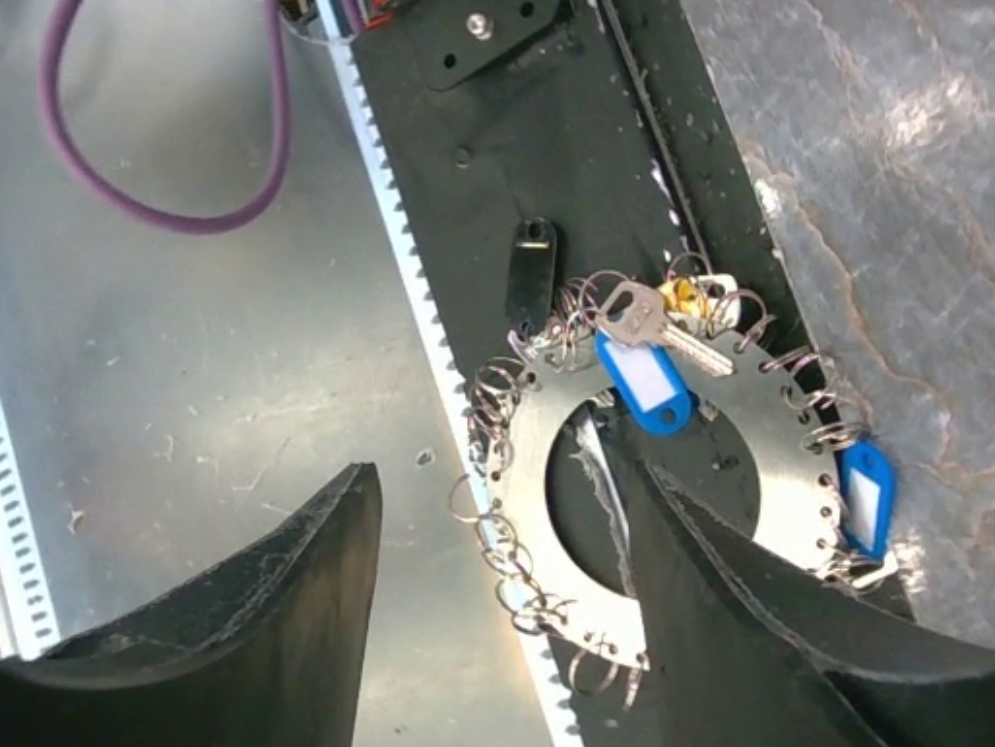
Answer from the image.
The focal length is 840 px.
If the picture were rotated 90 degrees to the left, would the blue tag at (864, 462) sit above or below the key at (635, 324)?
Answer: above
If a sideways scanning beam hits the blue tag at (864, 462) after the key at (635, 324), is it travelling toward the left or right?
Answer: right
